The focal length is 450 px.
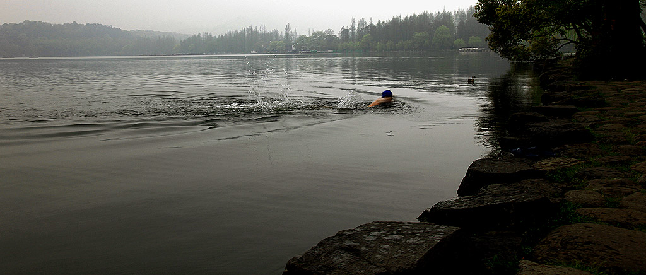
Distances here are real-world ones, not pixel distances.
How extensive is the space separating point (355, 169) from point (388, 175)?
1.90 feet

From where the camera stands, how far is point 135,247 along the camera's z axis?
4.28m

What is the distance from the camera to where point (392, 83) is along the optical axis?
25203 millimetres

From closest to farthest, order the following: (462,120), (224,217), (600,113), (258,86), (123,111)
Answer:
(224,217) → (600,113) → (462,120) → (123,111) → (258,86)

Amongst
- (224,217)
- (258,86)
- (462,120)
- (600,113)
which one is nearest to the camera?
(224,217)

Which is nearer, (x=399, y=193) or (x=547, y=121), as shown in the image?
(x=399, y=193)

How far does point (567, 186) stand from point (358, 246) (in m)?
2.54

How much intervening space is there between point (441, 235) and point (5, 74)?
5007 cm

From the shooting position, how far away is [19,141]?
9750mm

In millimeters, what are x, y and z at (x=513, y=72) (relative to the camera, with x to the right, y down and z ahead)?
(14056, -4779, 33531)

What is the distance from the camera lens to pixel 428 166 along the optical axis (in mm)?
6988

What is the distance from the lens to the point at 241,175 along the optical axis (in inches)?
268

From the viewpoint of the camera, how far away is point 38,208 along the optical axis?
17.9 ft

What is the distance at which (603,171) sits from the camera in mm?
4738

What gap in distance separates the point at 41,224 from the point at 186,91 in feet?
55.6

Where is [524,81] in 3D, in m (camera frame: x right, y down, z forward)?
(10.97, -3.07, 24.70)

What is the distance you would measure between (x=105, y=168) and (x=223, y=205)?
301cm

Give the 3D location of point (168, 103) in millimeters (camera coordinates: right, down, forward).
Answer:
(-5399, -1181, 15883)

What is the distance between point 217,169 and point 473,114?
805cm

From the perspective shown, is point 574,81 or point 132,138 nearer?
point 132,138

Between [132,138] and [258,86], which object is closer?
[132,138]

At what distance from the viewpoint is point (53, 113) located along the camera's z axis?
13695 mm

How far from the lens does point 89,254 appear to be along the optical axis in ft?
13.6
